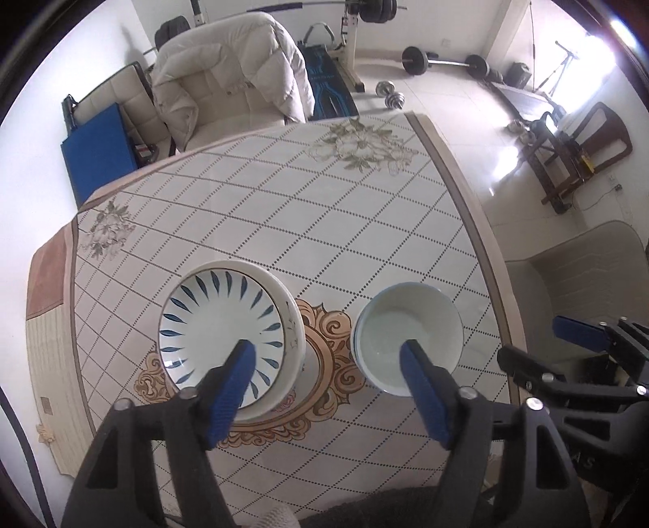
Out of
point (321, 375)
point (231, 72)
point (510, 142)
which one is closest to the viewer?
point (321, 375)

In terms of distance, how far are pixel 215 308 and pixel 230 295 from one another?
2.8 cm

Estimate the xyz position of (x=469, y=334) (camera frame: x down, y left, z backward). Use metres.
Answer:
(0.085, -0.209, -0.313)

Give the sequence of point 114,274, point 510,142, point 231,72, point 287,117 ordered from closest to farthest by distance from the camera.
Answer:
point 114,274 → point 231,72 → point 287,117 → point 510,142

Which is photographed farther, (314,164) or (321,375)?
(314,164)

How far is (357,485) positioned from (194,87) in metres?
1.15

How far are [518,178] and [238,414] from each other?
1.93m

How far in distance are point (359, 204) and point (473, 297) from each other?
0.735ft

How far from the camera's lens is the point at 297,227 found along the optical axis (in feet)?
1.15

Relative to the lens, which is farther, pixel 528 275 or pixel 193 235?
pixel 528 275

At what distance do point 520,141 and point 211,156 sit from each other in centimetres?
221.8

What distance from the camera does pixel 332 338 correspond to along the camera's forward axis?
1.034ft

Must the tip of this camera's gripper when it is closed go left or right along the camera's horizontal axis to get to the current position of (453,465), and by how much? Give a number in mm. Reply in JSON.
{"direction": "right", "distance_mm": 36}

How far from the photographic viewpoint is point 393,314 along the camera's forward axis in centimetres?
27.9

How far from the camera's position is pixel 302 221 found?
35.3 centimetres

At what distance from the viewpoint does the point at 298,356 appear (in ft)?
0.88

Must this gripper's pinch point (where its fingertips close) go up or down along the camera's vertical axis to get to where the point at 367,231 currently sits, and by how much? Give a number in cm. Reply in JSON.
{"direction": "up", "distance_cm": 9.9}

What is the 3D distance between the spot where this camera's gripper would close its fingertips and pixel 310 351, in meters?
0.19

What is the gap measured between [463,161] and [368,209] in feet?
4.35

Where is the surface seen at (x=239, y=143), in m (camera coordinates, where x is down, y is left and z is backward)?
(-0.242, 0.160, -0.391)

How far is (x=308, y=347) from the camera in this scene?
31.2 cm

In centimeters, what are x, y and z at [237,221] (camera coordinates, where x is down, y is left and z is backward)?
(-8.3, 13.4, -35.4)

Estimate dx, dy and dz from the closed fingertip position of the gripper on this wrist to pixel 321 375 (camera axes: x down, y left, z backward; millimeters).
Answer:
(94, 6, -173)

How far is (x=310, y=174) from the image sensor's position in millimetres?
373

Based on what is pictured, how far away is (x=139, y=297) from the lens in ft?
1.07

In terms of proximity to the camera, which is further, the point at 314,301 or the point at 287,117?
the point at 287,117

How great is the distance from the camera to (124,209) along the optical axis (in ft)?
1.20
